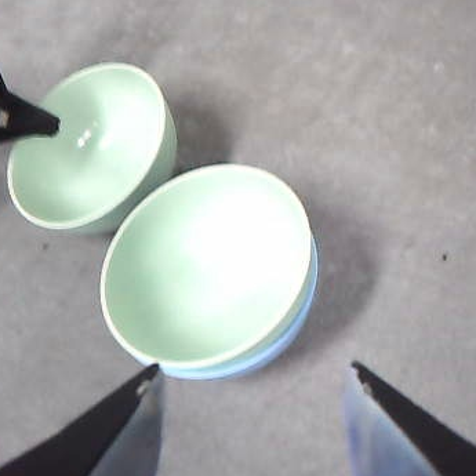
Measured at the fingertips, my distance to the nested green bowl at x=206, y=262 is 29.0 centimetres.
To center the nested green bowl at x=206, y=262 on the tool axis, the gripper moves 3.3 centimetres to the left and 8.2 centimetres down.
